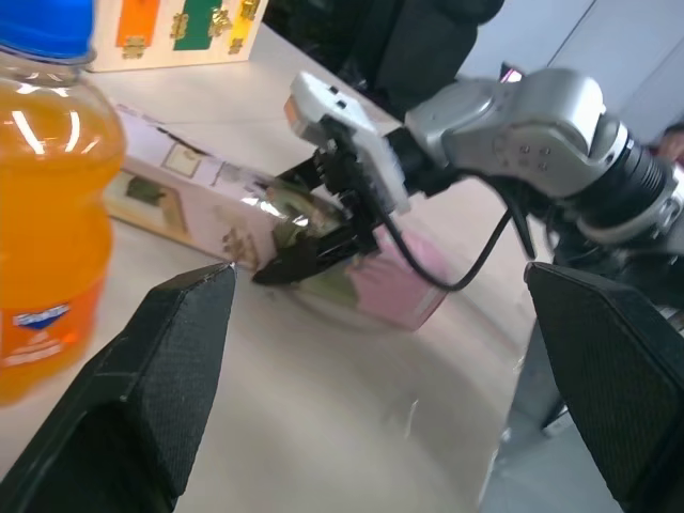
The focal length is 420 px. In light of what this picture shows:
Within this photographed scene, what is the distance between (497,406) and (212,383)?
265 millimetres

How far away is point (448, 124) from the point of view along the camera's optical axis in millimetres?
256

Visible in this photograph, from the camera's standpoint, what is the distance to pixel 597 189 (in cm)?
24.6

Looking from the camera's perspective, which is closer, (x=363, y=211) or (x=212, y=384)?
(x=212, y=384)

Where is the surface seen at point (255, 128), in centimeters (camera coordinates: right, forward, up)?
(-9.5, 46.2, 14.2)

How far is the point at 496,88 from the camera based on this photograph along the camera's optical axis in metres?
0.256

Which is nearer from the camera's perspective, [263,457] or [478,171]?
[263,457]

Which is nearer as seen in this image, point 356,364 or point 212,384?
point 212,384

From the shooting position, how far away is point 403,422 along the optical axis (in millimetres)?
248

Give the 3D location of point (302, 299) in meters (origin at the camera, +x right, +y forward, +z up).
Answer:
(-0.027, 0.290, -0.029)

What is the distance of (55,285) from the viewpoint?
0.135m

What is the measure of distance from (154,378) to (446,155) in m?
0.239

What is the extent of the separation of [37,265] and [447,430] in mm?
231

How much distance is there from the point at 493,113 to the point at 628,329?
0.207 m

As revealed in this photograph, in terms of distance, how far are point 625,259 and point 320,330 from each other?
0.216m

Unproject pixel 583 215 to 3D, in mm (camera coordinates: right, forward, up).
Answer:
(153, 266, 27)

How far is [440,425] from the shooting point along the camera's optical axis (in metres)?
0.259

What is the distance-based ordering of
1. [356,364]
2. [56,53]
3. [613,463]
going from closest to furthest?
1. [613,463]
2. [56,53]
3. [356,364]

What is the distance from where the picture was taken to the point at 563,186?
0.817 feet

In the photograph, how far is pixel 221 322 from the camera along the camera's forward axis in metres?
0.093

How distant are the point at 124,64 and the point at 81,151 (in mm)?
358

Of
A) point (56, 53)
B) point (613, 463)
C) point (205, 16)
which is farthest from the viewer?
point (205, 16)

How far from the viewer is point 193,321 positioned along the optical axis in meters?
0.076
